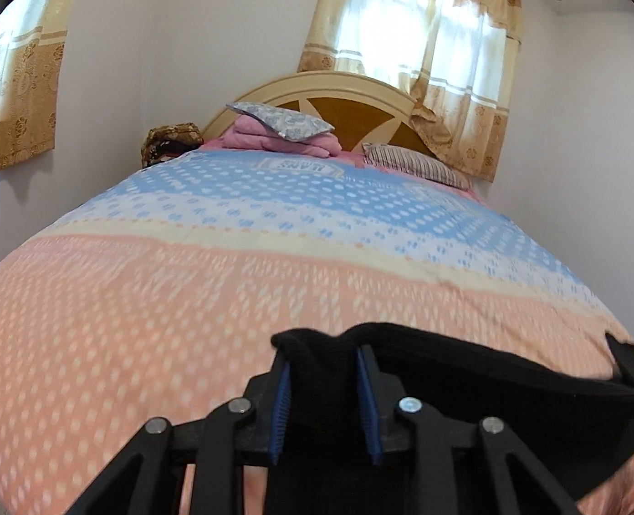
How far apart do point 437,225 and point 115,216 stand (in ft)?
2.328

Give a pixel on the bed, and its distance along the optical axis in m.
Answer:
(191,313), 0.252 m

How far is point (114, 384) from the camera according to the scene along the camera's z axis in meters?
0.160

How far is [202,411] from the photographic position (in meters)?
0.166

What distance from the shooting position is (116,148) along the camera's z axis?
126.9 cm

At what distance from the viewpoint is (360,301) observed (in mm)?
324

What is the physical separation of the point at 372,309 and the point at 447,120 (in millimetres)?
1615

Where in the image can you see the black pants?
(502,380)

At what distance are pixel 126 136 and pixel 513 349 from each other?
199.7 cm

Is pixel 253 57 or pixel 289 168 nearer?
pixel 289 168

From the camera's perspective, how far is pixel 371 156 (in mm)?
1323

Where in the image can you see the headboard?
(329, 89)

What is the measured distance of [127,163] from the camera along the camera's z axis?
55.84 inches

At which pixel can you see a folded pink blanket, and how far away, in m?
[257, 142], 1.098 m

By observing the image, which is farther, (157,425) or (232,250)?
(232,250)

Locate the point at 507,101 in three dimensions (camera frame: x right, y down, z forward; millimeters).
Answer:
(1251, -1077, 1331)

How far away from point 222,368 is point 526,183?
7.025ft

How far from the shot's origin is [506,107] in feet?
4.434

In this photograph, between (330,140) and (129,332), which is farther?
(330,140)

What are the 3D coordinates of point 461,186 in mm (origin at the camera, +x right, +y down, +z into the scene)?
(766, -396, 1322)

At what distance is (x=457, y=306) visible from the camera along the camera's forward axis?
35.3cm
